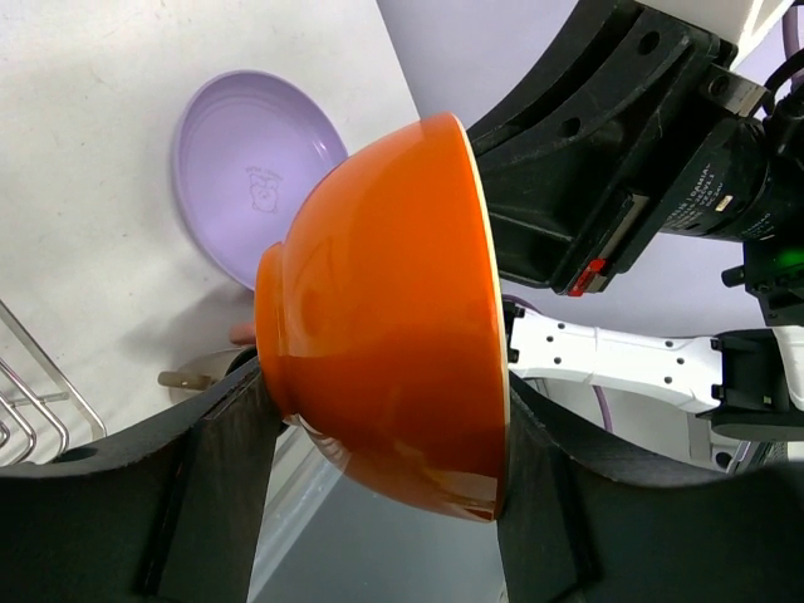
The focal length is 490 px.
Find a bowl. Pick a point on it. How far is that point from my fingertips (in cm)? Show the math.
Where the fingertips would meet: at (380, 363), depth ≈ 14.9 cm
Bowl: at (378, 314), depth ≈ 10.2 cm
Ahead = object depth - fingertip depth = 10.2 - 14.9 = -4.7 cm
Right of the fingertips ≈ 0.1 cm
Down from the fingertips ≈ -1.6 cm
Straight-line distance = sqrt(ahead^2 + right^2 + down^2) = sqrt((-4.7)^2 + 0.1^2 + (-1.6)^2) = 5.0 cm
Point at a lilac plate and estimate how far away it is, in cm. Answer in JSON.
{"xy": [255, 145], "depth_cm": 44.5}
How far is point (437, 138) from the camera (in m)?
0.111
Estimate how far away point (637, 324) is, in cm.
74.4
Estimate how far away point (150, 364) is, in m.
0.358
